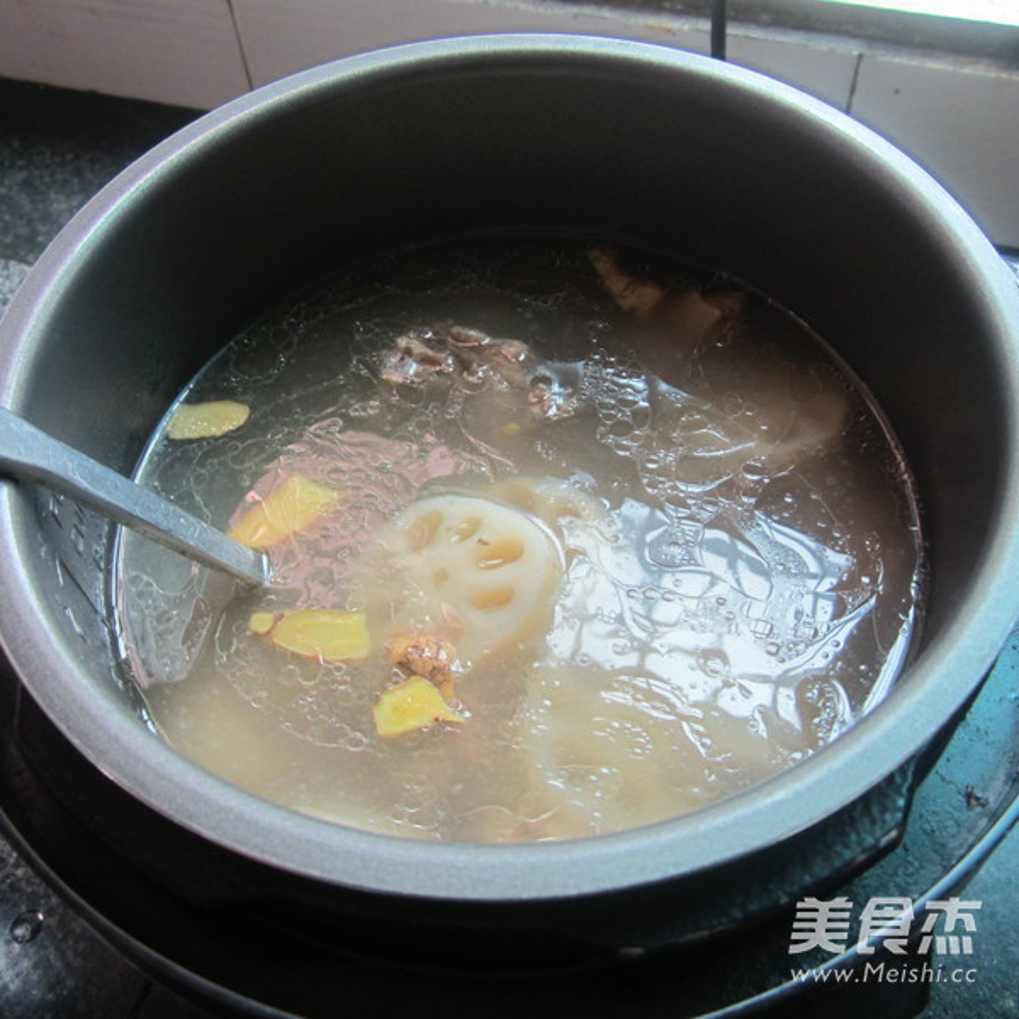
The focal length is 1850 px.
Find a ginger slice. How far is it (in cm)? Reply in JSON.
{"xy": [316, 632], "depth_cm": 48.0}
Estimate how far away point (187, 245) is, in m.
0.514
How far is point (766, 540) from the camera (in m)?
0.491
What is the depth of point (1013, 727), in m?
0.441
